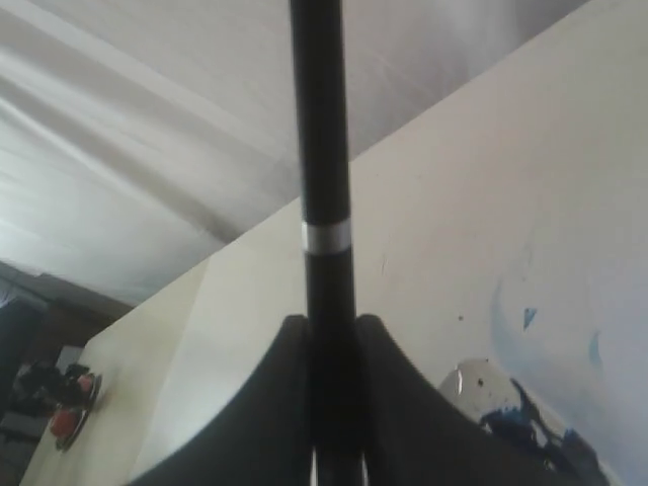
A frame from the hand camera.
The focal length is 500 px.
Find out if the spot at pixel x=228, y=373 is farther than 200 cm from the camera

no

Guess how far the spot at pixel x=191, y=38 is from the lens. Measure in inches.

roughly 33.6 in

